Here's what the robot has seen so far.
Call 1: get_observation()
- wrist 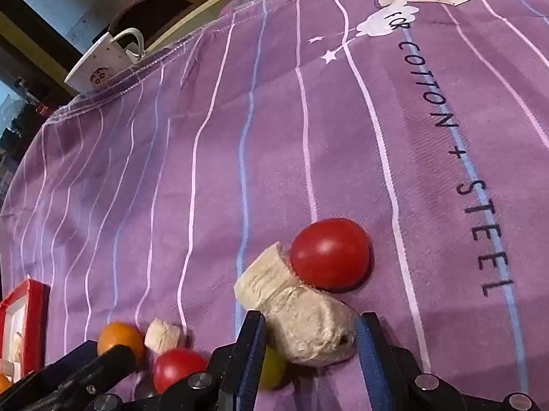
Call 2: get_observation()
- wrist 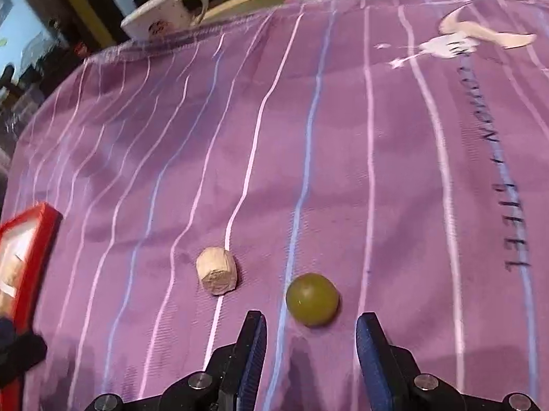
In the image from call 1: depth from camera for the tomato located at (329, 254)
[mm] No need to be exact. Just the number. 126
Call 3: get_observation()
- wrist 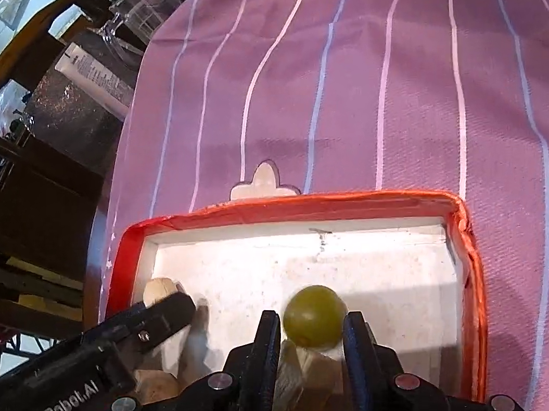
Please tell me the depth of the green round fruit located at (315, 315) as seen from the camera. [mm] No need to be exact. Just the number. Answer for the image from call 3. 112
